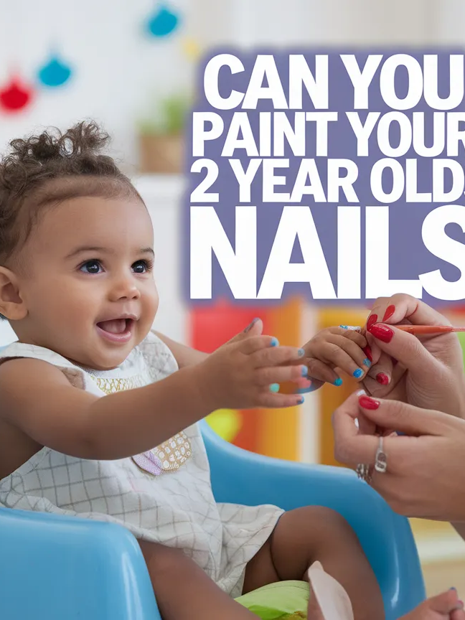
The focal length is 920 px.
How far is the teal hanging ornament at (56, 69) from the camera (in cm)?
276.6
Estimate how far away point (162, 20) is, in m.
2.89
